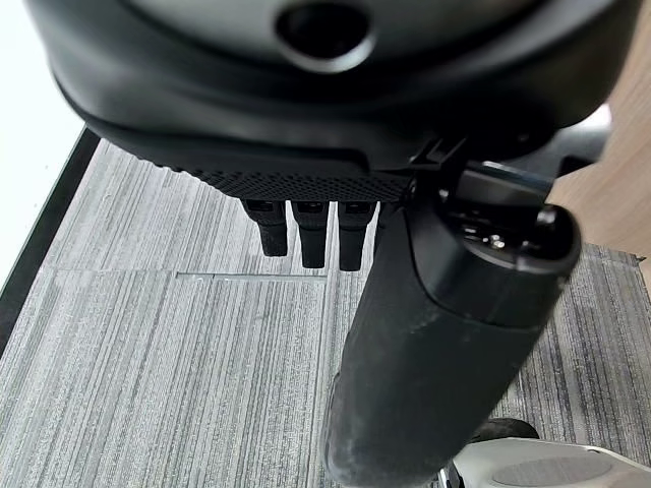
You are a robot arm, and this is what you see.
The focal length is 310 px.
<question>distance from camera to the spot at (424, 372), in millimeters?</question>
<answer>Depth: 64mm.</answer>
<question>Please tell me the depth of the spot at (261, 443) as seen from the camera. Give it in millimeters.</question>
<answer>465mm or so.</answer>
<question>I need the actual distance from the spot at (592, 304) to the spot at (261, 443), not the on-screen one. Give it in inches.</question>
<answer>About 22.3in, straight-line.</answer>
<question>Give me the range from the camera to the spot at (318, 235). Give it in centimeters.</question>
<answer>Roughly 16.7cm from the viewpoint.</answer>
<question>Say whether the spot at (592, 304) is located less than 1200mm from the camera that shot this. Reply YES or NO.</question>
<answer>YES</answer>
